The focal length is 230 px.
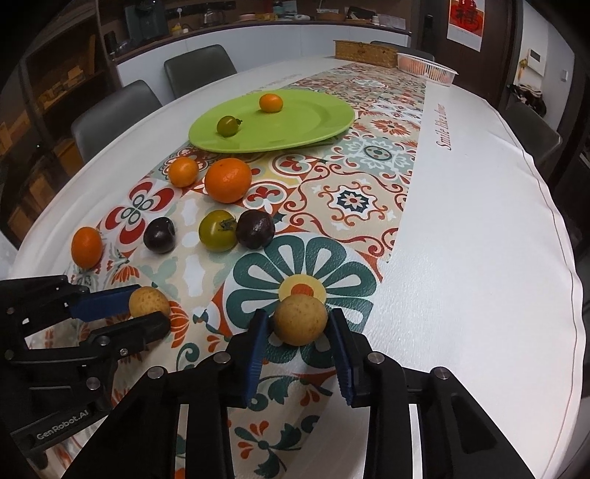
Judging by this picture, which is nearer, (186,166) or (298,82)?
(186,166)

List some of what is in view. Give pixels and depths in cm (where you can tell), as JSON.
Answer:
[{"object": "wicker box", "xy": [365, 53]}, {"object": "green plate", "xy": [295, 129], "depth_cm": 24.9}, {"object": "white basket", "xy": [428, 68]}]

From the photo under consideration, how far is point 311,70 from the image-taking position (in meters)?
0.516

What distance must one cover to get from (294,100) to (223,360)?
0.363 metres

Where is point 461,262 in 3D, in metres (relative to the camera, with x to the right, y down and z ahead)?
(0.127, 0.007, 0.145)

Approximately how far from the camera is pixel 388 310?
130 mm

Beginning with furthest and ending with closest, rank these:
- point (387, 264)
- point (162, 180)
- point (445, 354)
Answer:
point (162, 180) → point (387, 264) → point (445, 354)

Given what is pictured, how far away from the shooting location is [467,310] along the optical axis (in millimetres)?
124

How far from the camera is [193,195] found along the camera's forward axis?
0.648ft

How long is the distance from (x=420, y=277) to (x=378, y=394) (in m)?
0.104

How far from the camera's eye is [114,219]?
192mm

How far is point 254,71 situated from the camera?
0.551 m

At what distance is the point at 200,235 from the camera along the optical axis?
0.482ft

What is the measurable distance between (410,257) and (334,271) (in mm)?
58

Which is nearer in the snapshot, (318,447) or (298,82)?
(318,447)

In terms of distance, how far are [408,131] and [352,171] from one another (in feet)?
0.500

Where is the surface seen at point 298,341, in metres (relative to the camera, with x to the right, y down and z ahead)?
(0.000, 0.044, 0.108)

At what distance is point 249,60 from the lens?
1.033 meters
